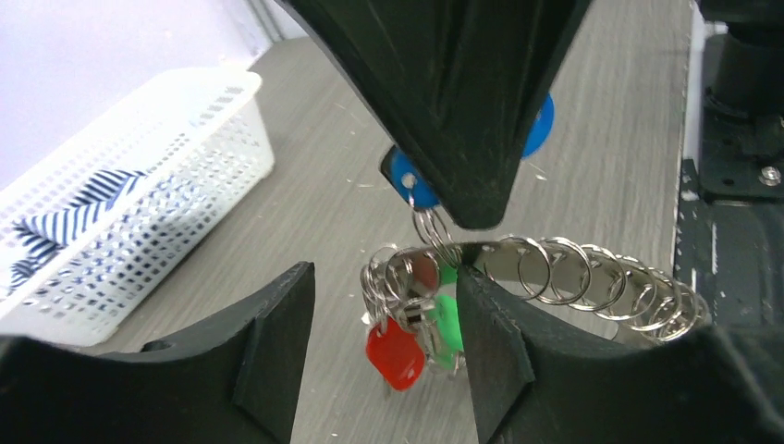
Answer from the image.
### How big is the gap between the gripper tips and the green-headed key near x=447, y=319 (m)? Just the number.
0.033

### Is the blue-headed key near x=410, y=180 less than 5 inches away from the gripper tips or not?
yes

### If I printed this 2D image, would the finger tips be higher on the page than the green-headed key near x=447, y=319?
yes

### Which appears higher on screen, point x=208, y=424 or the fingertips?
the fingertips

